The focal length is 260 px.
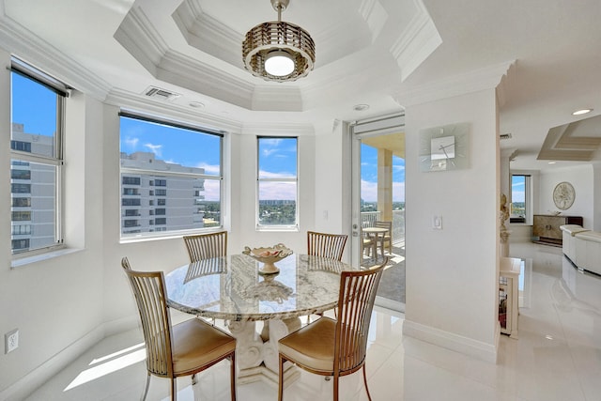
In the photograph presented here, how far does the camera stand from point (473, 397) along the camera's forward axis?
5.79 ft

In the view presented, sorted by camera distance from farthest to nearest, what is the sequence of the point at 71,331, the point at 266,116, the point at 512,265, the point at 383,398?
the point at 266,116 > the point at 512,265 > the point at 71,331 > the point at 383,398

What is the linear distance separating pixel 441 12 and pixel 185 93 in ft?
7.71

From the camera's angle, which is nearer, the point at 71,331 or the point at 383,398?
the point at 383,398

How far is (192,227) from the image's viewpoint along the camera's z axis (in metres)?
3.53

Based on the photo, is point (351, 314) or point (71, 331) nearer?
point (351, 314)

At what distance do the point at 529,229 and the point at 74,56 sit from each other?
11.7 metres

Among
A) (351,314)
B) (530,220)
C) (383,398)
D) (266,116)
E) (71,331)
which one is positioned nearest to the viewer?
(351,314)

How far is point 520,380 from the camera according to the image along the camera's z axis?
1.92 meters

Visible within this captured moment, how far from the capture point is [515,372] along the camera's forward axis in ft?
6.62

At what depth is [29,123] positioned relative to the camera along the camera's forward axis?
2.04m

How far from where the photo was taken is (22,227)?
1.96 metres

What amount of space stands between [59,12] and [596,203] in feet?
36.2

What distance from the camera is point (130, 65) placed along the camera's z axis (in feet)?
7.04

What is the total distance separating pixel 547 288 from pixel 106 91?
631cm

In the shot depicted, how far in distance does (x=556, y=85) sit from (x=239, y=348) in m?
3.56

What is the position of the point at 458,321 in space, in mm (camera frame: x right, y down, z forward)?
(1423, 1090, 2324)

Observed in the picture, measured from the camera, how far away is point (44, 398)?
177 cm

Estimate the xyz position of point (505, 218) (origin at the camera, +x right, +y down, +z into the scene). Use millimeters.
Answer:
(3350, 291, 4219)

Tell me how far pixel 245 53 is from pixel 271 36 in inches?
9.0

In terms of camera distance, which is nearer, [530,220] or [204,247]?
[204,247]

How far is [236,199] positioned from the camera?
3838mm

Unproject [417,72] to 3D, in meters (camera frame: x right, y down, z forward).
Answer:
(0.99, -1.08, 2.20)
